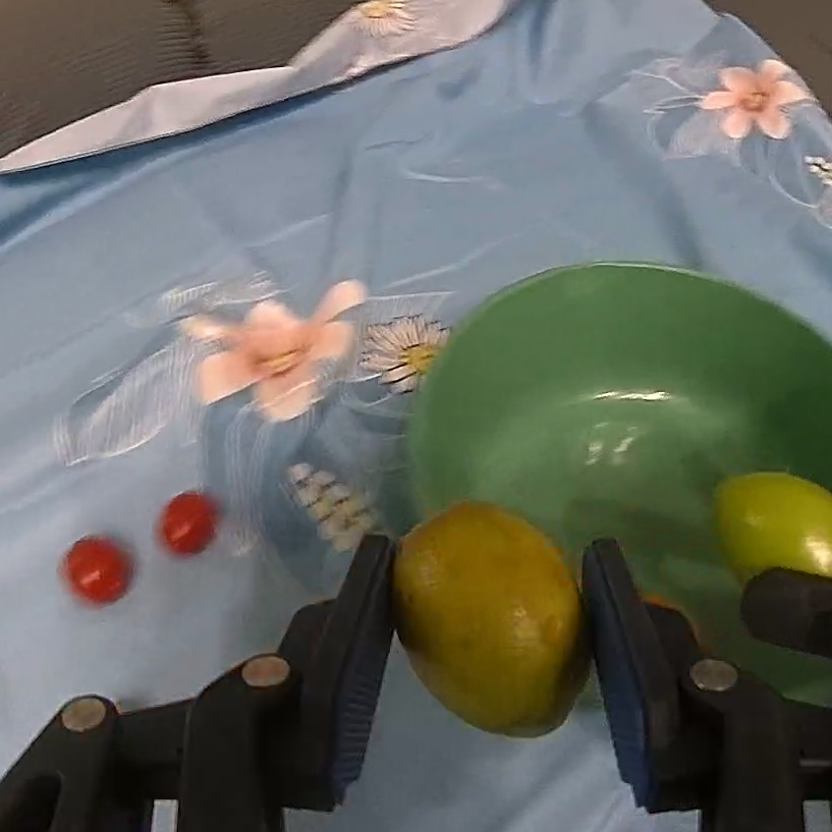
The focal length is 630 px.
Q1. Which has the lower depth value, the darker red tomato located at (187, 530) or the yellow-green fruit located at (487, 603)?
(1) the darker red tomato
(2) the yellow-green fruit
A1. (2) the yellow-green fruit

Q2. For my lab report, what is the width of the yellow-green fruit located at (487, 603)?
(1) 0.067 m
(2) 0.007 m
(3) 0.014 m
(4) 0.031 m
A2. (4) 0.031 m

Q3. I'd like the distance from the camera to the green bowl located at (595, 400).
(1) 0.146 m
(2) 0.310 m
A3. (2) 0.310 m

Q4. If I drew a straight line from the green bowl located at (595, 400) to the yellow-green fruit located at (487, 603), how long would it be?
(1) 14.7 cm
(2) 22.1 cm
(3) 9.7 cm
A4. (2) 22.1 cm

